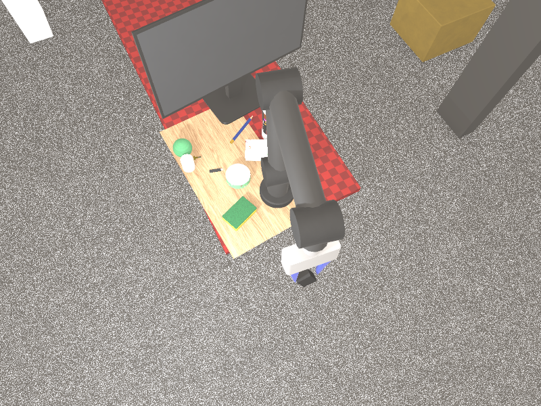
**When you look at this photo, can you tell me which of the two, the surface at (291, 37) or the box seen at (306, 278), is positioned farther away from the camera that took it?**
The surface at (291, 37).

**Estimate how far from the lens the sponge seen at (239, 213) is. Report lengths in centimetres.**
131 centimeters.

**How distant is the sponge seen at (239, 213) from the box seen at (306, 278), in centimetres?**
33 centimeters.

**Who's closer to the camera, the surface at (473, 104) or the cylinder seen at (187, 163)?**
The cylinder seen at (187, 163).

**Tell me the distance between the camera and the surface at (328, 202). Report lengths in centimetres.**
88 centimeters.

